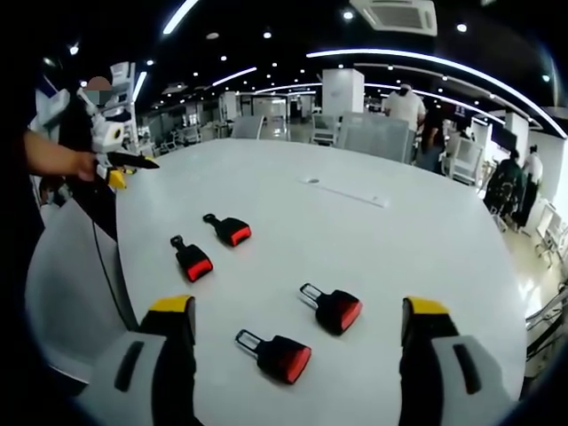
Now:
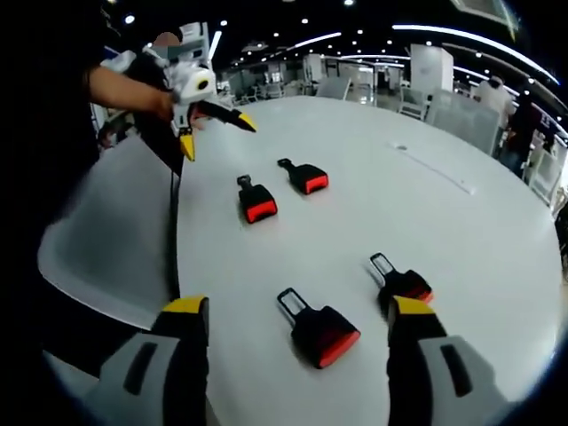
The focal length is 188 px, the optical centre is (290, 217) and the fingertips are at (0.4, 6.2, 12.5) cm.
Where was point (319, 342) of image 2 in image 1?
[281, 364]
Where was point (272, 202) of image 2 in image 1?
[207, 260]
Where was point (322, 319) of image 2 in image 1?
[277, 345]
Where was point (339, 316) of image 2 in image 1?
[289, 340]
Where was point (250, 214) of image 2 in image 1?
[191, 274]
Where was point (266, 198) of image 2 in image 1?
[201, 257]
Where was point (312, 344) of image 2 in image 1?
[276, 366]
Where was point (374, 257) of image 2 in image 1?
[303, 288]
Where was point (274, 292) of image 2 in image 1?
[231, 336]
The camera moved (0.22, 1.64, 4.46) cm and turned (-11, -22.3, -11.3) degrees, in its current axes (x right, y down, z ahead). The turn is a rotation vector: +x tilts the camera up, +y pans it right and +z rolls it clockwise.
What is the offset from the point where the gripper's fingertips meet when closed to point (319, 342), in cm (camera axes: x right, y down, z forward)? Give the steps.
Same point in image 1: (281, 364)
Lens distortion: too large to triangulate
Estimated depth: about 13.0 cm
Right of the camera: about 2.4 cm
Down from the camera: about 10.4 cm
Offset = (right, down, depth) - fingertips = (2.4, 10.4, 13.0) - (0.4, 6.2, 12.5) = (2.0, 4.2, 0.5) cm
Is that point where the fingertips would close? no
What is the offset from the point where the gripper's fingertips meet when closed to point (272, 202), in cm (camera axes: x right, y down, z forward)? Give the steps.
Same point in image 1: (207, 260)
Lens distortion: too large to triangulate
Estimated depth: about 27.5 cm
Right of the camera: about -2.8 cm
Down from the camera: about -2.2 cm
Offset = (right, down, depth) - fingertips = (-2.8, -2.2, 27.5) - (0.4, 6.2, 12.5) = (-3.2, -8.4, 15.0) cm
Is that point where the fingertips would close? no
